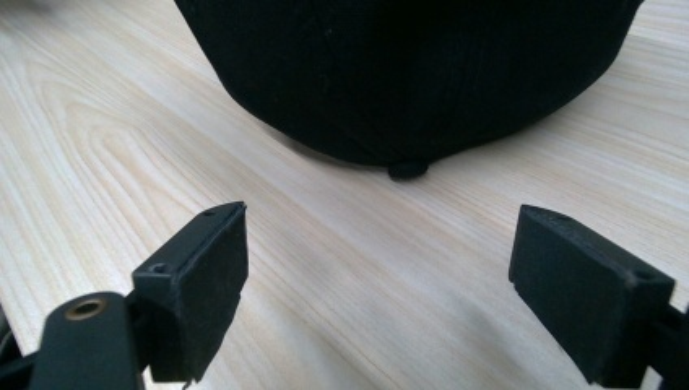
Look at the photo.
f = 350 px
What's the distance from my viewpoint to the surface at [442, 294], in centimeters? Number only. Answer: 11.9
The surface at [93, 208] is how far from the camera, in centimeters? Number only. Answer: 16.3
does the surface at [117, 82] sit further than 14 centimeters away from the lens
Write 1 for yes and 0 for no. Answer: 1
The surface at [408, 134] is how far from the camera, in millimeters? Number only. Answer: 134
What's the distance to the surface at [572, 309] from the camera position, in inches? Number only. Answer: 2.8
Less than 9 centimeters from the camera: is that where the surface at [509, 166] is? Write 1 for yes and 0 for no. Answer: 0
